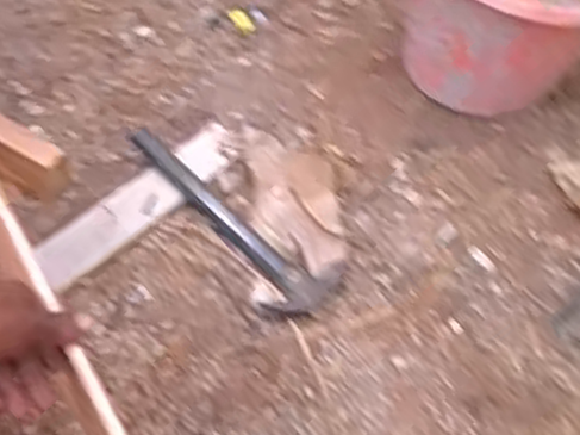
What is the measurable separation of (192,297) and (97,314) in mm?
105

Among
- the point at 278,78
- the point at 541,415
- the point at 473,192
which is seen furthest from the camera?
the point at 278,78

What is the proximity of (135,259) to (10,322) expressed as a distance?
1.317ft

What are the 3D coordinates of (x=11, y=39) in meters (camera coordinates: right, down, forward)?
(-0.391, -0.248, 1.189)

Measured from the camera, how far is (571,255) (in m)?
1.034

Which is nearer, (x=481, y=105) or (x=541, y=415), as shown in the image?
(x=541, y=415)

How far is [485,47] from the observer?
42.27 inches

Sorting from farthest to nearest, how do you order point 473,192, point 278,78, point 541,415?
point 278,78
point 473,192
point 541,415

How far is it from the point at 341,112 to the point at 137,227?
33.8cm

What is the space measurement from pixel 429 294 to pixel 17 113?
0.561 m

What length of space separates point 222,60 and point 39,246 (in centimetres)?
40.3

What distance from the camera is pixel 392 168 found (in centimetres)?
108.5

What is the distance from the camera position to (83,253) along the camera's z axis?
935 mm

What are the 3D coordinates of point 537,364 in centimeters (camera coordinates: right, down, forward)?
(25.5, 15.4, 91.8)

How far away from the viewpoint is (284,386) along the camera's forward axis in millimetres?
859

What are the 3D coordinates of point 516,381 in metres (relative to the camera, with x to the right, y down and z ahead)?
(0.230, 0.170, 0.901)

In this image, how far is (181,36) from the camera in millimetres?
1219

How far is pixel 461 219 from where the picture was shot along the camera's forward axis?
104.6 cm

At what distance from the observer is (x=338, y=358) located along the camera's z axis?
2.918ft

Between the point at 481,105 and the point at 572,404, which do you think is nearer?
the point at 572,404

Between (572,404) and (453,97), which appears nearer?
(572,404)

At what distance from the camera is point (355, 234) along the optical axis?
100.0cm

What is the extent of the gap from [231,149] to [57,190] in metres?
0.216
